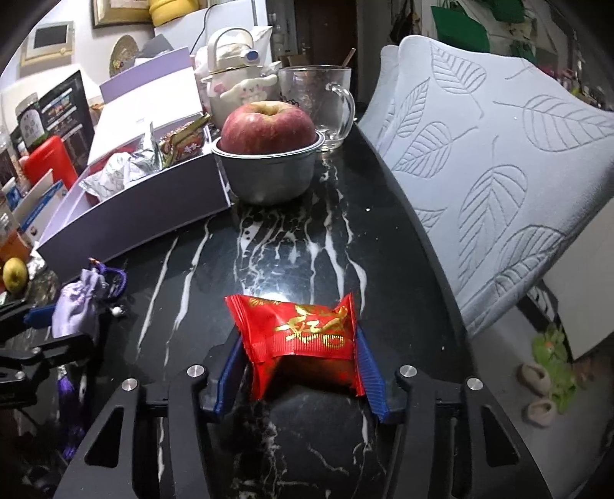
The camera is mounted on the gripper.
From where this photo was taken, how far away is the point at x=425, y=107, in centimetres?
29.0 centimetres

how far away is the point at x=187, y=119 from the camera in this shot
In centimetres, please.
29.4 centimetres

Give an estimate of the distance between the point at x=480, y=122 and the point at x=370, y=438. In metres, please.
0.356 metres

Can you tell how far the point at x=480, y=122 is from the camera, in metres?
0.203 metres

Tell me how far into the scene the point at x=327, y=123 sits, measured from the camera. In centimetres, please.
23.6 centimetres

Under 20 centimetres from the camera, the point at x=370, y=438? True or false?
True

